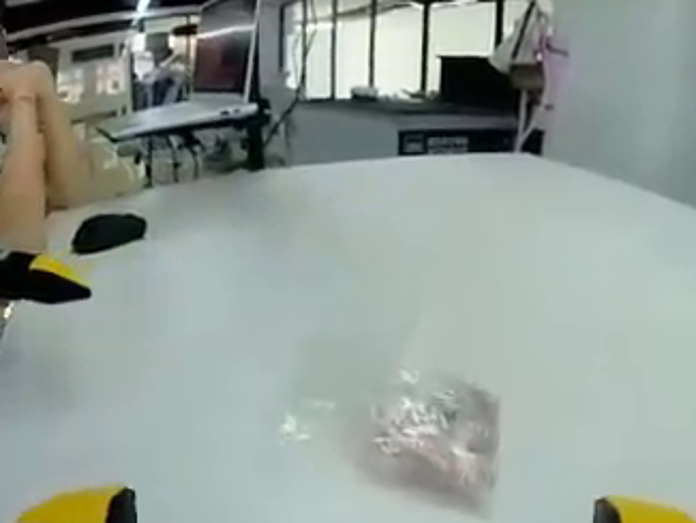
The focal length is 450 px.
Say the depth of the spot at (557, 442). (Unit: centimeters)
22.6

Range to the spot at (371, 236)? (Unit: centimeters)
53.8

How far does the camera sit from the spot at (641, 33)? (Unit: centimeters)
188.8

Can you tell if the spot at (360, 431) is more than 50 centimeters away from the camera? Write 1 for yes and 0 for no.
0

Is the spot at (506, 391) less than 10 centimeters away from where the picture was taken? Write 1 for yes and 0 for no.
0

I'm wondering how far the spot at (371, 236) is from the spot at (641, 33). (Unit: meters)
2.445

